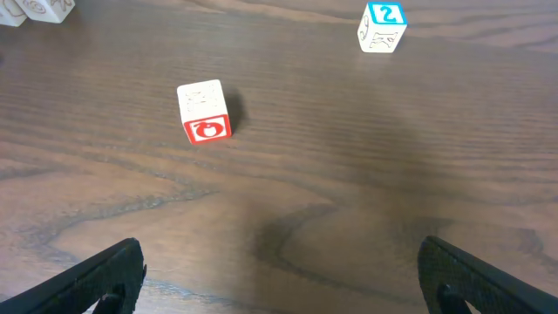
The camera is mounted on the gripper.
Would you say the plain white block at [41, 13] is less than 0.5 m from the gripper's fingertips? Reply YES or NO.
YES
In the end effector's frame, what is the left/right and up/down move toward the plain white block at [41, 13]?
0.210 m left, 0.083 m up
